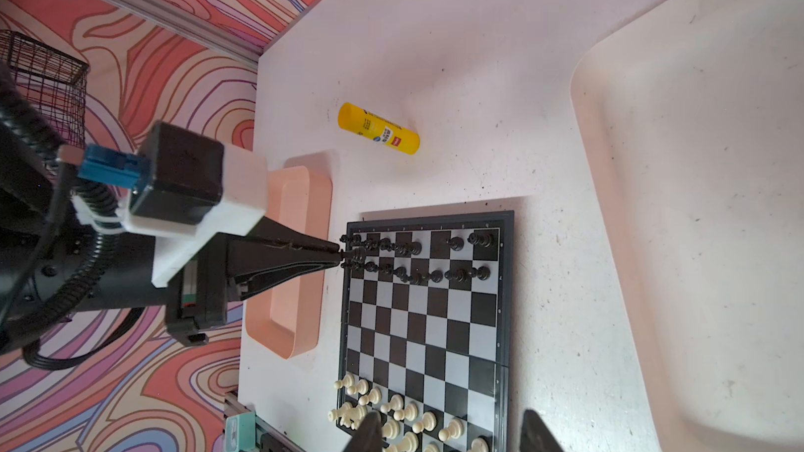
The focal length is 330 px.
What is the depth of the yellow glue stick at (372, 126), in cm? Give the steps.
True size ≈ 9.6 cm
Endpoints: (339, 113), (419, 145)
Apparent size = sqrt((419 - 339)^2 + (145 - 113)^2) = 86 px
Distance from the camera = focal length * true size / apparent size = 330 * 9.6 / 86 = 36.8 cm
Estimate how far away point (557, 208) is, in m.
0.287
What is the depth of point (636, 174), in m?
0.247
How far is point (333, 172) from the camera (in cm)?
52.2
